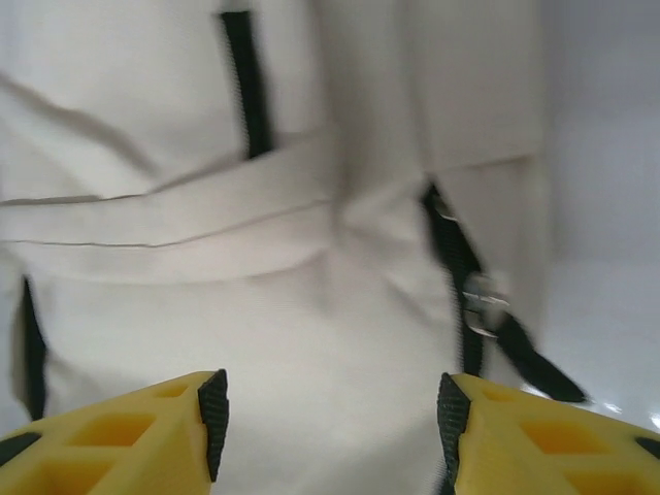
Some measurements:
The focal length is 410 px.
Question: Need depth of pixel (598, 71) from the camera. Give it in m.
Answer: 0.159 metres

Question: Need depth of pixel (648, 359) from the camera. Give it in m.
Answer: 0.169 metres

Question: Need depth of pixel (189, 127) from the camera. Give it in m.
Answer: 0.153 metres

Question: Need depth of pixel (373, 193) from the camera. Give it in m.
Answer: 0.147 metres

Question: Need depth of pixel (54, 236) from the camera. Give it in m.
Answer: 0.201 metres

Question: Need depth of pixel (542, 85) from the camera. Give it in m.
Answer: 0.165 metres

